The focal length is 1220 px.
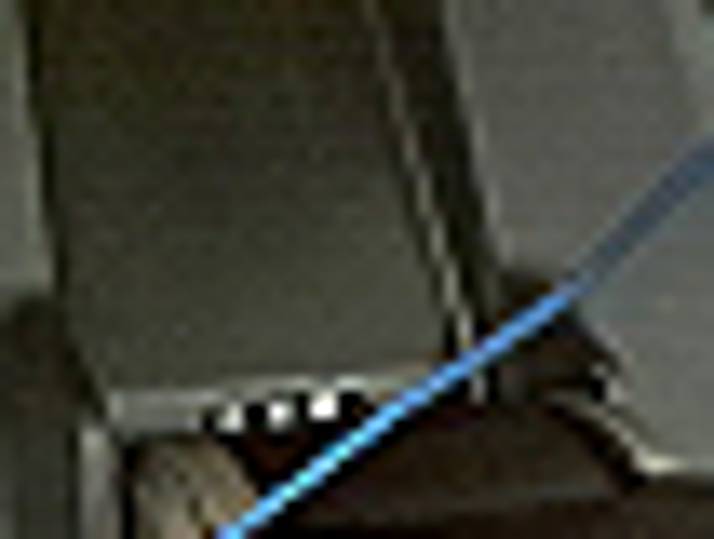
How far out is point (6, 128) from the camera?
0.431m

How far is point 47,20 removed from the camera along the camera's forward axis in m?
0.488

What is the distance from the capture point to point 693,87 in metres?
0.603

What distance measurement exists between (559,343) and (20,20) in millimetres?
261

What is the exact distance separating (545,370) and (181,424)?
16.0 cm

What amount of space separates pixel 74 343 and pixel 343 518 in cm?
12.5

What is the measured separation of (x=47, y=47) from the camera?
484 mm

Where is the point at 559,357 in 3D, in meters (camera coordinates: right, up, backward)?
(0.082, -0.036, -0.536)

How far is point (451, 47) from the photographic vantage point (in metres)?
0.551

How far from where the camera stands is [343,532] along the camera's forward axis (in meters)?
0.329

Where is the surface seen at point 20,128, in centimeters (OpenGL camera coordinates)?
(-12.3, 5.2, -43.4)

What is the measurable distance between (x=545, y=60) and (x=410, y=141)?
0.073 meters

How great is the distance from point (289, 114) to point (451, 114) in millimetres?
72

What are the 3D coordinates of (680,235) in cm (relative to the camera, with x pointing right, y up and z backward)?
(14.2, 1.6, -58.2)

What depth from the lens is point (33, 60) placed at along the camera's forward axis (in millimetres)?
479

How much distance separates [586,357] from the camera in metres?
0.543

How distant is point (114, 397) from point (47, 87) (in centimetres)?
12.9

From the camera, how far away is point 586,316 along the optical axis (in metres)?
0.549
